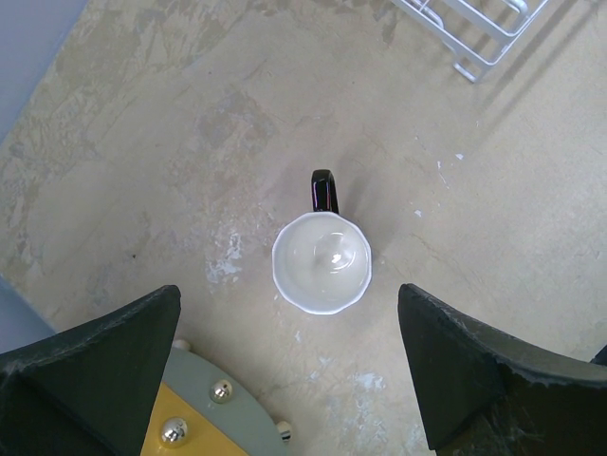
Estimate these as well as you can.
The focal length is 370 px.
The dish rack at [470, 38] sits, compared with the mug, to the right in the photo.
The way the dish rack at [470, 38] must go, vertically in the frame, to land at the mug is down.
